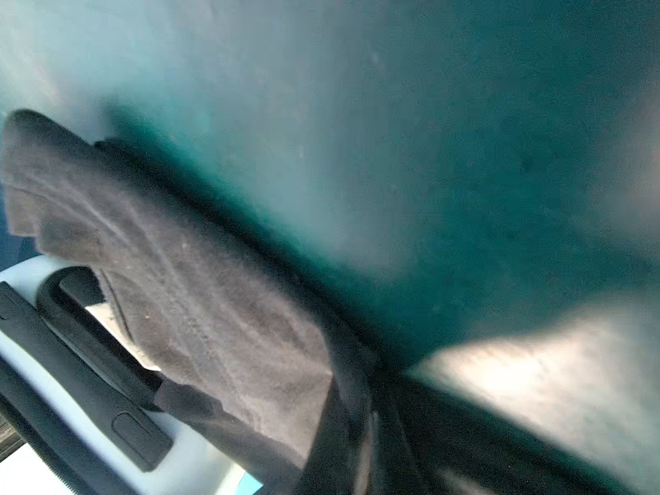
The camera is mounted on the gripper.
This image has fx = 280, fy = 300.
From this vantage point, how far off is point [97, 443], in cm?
Approximately 23.2 centimeters.
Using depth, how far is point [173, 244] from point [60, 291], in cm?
approx 28.0 centimeters
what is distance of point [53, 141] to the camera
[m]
I'd say 0.096 meters.
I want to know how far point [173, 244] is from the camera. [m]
The depth is 0.095 meters.
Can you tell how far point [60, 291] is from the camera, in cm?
That's 28.5 centimeters.
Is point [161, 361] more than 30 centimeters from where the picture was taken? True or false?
false
